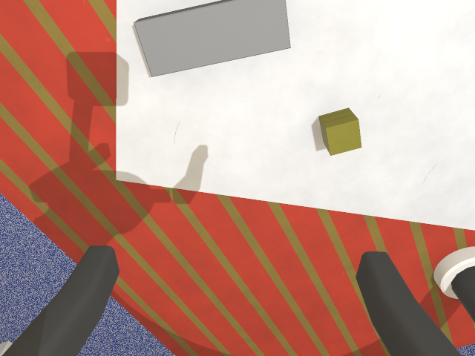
Prompt: Find which of the surface at column 391, row 99 and the block located at column 212, row 34 is closer to the robot's fingertips.
Response: the block located at column 212, row 34

Prompt: The block located at column 340, row 131 — how far ahead of the fingertips along the approach axis? A rough figure will do.
Response: approx. 240 millimetres

Prompt: How far laterally do the gripper fingers have to travel to be aligned with the surface at column 5, row 93? A rough figure will do.
Response: left: 247 millimetres

Prompt: What distance lies between the surface at column 94, row 35 and the tips of the gripper? A rough figure will do.
Response: approx. 304 millimetres

Prompt: Does aligning the hand with the block located at column 340, row 131 involve moving right?
Response: yes

